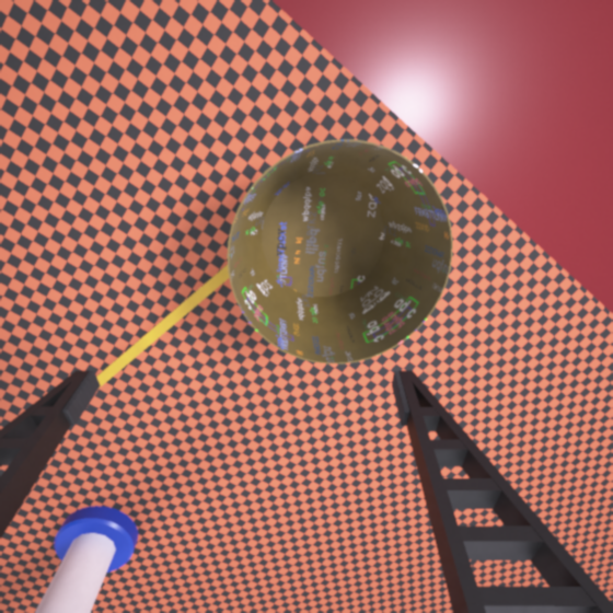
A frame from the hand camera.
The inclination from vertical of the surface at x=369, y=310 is 13°.
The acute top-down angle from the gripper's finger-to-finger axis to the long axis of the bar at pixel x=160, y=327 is 39°.
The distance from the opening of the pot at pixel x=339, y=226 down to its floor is 104 millimetres.
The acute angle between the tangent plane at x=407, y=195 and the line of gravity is 10°.
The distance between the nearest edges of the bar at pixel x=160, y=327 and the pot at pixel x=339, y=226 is 23 millimetres.
